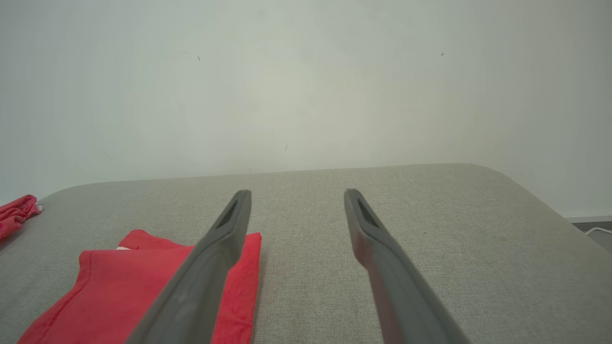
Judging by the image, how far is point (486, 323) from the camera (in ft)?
0.65

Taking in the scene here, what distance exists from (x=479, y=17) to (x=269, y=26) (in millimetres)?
431

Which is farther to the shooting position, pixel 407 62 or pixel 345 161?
pixel 345 161

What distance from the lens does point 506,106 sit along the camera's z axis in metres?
0.52

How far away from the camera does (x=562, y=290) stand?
0.21 meters

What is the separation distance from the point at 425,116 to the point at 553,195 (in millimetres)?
436

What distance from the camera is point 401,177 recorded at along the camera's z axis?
0.43 metres

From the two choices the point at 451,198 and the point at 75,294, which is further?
the point at 451,198

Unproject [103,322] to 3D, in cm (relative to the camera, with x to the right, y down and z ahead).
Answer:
(-18.8, 14.0, 21.1)

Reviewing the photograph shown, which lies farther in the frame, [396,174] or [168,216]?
[396,174]

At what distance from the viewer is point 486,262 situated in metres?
0.25

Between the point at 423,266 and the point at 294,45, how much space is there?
487mm

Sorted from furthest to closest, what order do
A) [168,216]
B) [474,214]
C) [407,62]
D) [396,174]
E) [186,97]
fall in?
[186,97], [407,62], [396,174], [168,216], [474,214]

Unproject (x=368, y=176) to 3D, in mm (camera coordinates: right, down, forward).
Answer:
(121, 8, 440)

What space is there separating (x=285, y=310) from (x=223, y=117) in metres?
0.51

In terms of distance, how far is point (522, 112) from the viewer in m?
0.52

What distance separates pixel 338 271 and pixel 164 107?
604 millimetres

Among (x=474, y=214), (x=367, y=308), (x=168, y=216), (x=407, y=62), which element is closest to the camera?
(x=367, y=308)

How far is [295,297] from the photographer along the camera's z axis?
0.24 m

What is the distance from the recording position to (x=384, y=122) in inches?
22.38

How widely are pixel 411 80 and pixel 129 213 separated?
615 mm

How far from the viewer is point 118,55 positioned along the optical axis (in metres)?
0.56

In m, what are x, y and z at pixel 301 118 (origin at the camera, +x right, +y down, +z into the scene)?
(-0.005, -0.133, 0.587)
